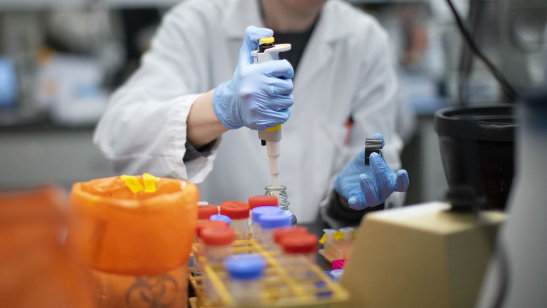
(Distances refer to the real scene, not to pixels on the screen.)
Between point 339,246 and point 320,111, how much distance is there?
2.46 ft

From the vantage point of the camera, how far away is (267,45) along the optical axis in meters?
0.99

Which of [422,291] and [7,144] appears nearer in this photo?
[422,291]

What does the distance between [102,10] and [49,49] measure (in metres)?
0.44

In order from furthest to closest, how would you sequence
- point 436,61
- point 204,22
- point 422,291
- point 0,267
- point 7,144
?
point 436,61 → point 7,144 → point 204,22 → point 422,291 → point 0,267

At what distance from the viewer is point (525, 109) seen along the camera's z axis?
22.7 inches

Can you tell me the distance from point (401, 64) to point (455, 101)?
0.78 m

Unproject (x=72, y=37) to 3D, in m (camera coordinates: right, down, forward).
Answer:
(-1.37, -0.80, 3.31)

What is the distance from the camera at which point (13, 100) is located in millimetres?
3029

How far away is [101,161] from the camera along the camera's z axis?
110 inches

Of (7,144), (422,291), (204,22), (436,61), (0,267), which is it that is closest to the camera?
(0,267)

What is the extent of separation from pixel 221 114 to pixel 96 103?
6.66 feet

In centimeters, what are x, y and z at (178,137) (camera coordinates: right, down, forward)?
(-23, -4, 116)

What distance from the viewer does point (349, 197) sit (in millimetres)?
1135

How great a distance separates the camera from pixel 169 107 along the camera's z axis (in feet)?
3.94

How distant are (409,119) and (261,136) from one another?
149 centimetres

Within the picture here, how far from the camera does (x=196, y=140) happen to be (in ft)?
3.94

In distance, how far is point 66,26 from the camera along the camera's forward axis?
330cm

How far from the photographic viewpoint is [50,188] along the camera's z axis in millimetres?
515

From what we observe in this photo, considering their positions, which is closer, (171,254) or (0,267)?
(0,267)

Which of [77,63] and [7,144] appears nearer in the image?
[7,144]

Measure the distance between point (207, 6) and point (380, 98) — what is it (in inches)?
25.6

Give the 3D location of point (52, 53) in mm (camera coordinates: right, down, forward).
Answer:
(-1477, -669, 3244)
